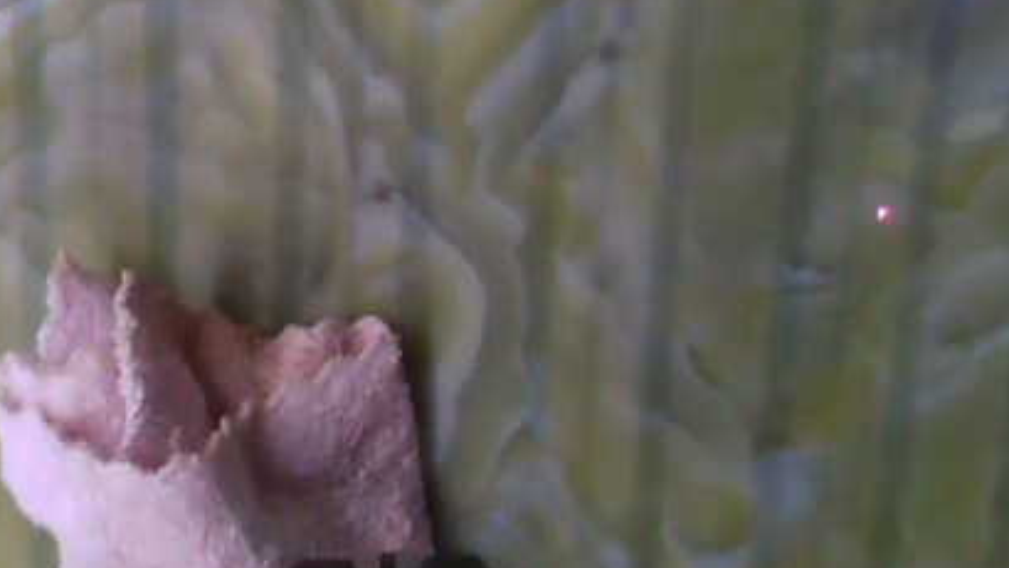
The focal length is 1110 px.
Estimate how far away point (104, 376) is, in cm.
31.0
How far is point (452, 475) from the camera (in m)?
0.364
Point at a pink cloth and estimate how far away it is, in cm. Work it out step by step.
Position in the image: (208, 443)
Endpoints: (1, 465), (407, 395)
Size in the image = sqrt((407 - 1)^2 + (465 - 395)^2) = 412 px
Physical size ≈ 12.0 cm
Distance = focal length * physical size / size in the image = 1110 * 12.0 / 412 = 32.3 cm
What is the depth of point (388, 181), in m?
0.347
